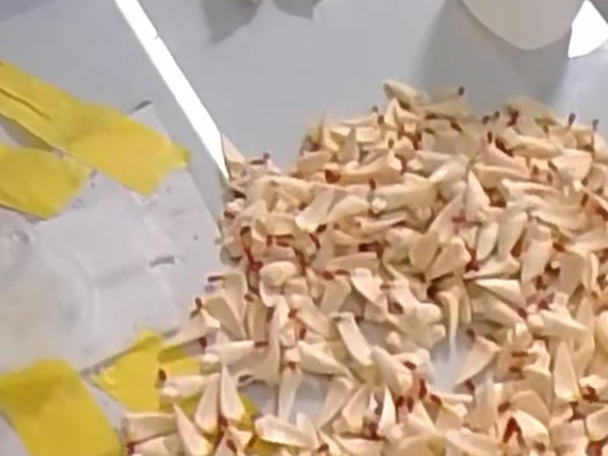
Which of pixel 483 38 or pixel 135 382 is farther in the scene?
pixel 483 38

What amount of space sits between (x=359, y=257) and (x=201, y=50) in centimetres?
9.9

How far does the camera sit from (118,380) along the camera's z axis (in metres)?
0.254

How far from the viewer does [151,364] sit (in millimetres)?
257

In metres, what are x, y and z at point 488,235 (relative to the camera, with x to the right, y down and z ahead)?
(0.051, 0.002, 0.258)

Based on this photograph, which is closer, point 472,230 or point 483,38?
point 472,230

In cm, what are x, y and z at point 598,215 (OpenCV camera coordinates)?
(8.3, -0.3, 26.1)

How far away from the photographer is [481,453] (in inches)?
9.27

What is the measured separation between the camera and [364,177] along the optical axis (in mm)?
271

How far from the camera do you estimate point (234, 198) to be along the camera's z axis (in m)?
0.279

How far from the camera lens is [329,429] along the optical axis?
0.248 meters

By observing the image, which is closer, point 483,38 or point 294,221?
point 294,221

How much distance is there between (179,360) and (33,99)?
0.339ft

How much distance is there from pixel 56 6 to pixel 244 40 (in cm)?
6.5

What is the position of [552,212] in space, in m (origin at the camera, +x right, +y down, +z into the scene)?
(0.070, -0.004, 0.261)

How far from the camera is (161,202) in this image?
0.919 ft

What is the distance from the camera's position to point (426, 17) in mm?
317

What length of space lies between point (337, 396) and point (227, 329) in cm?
3.5

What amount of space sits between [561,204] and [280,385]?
0.305 feet

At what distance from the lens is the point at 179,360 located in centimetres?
25.6

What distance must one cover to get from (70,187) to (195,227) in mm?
39
